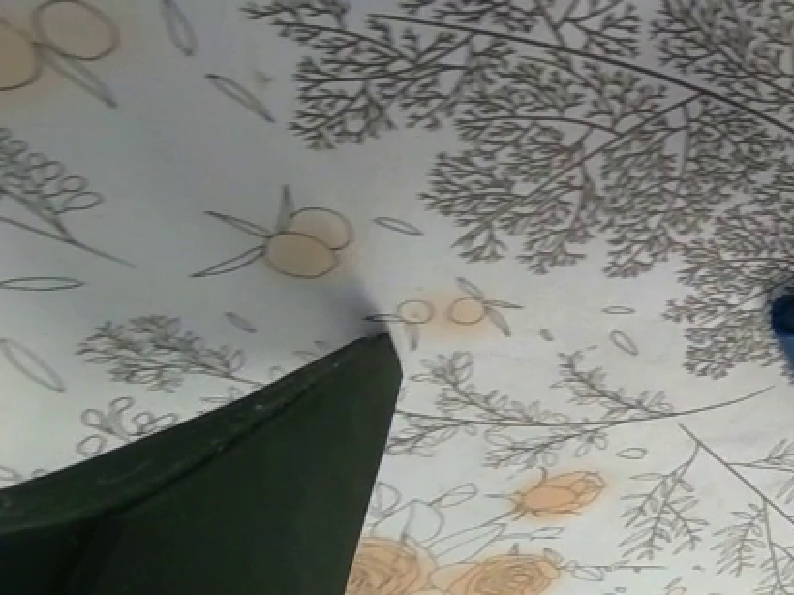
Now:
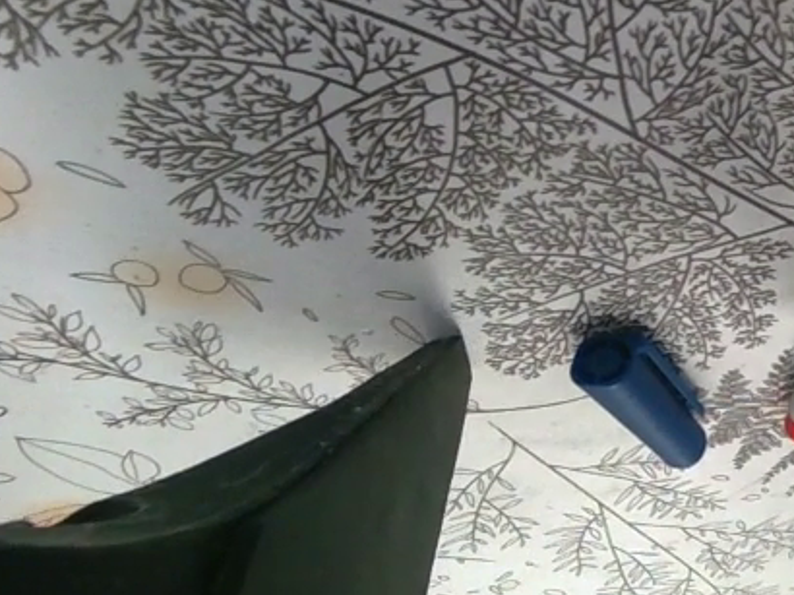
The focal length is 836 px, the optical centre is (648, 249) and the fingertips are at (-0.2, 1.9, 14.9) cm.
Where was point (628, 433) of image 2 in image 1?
out of view
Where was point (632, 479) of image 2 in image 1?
out of view
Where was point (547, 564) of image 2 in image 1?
[711, 567]
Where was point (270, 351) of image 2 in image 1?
[509, 373]
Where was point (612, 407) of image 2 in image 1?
out of view
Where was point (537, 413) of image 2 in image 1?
[720, 412]
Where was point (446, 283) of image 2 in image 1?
[660, 295]
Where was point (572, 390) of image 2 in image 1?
[753, 383]
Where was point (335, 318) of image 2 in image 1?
[567, 337]
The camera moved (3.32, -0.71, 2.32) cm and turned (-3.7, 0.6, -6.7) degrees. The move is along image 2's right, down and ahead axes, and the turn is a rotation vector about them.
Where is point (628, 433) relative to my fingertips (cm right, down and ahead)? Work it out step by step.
Match in image 1: out of view, so can't triangulate
Depth by eye ≈ 18.1 cm
Right of the camera = (x − centre x) × depth / focal length = (628 − 648) × 18.1 / 836 = -0.4 cm
Down from the camera = (y − centre y) × depth / focal length = (433 − 249) × 18.1 / 836 = 4.0 cm
From the fingertips = (right, down, depth) − fingertips = (-0.4, 4.0, 18.1) − (-0.2, 1.9, 14.9) = (-0.2, 2.1, 3.2) cm
Would the fingertips close on that exact spot? no
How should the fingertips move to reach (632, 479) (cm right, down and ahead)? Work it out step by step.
Match in image 1: out of view, so can't triangulate
Depth by eye ≈ 19.7 cm
Right of the camera = (x − centre x) × depth / focal length = (632 − 648) × 19.7 / 836 = -0.4 cm
Down from the camera = (y − centre y) × depth / focal length = (479 − 249) × 19.7 / 836 = 5.4 cm
From the fingertips = (right, down, depth) − fingertips = (-0.4, 5.4, 19.7) − (-0.2, 1.9, 14.9) = (-0.2, 3.5, 4.8) cm
Would the fingertips close on that exact spot? no
